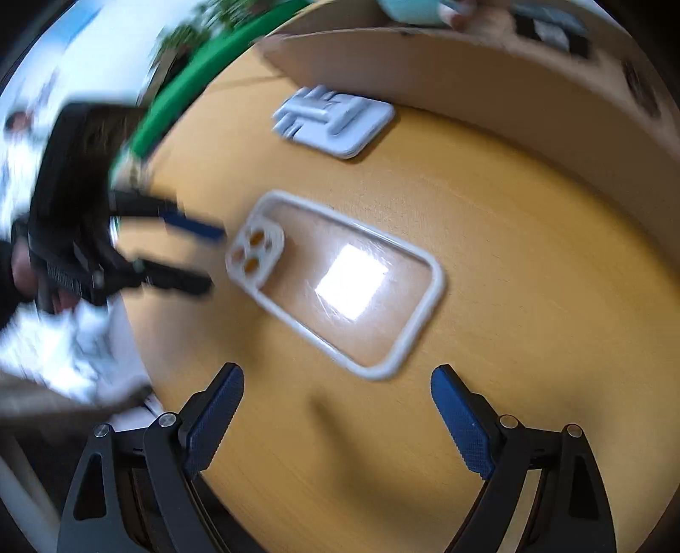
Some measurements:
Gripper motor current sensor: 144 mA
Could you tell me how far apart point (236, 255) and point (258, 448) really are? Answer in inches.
around 4.9 inches
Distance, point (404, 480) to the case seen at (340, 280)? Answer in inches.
around 4.2 inches
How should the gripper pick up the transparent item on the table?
It should grasp the item gently by its opposite outer edges, avoiding excessive squeezing.
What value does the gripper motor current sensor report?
144 mA
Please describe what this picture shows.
A wrist or gripper camera looks down at a wooden-coloured table bearing a clear phone case with a pale border, a light grey folding stand-like object and a cardboard box, with another black gripper reaching in from the left.
